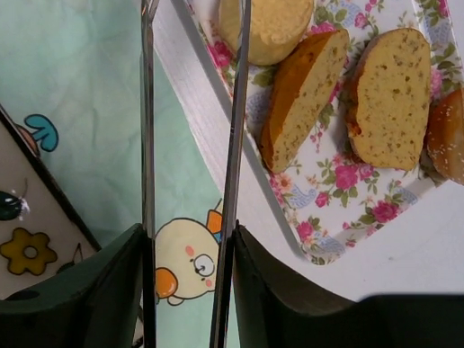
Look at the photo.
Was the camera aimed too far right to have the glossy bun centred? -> no
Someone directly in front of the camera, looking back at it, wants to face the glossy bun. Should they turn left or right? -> left
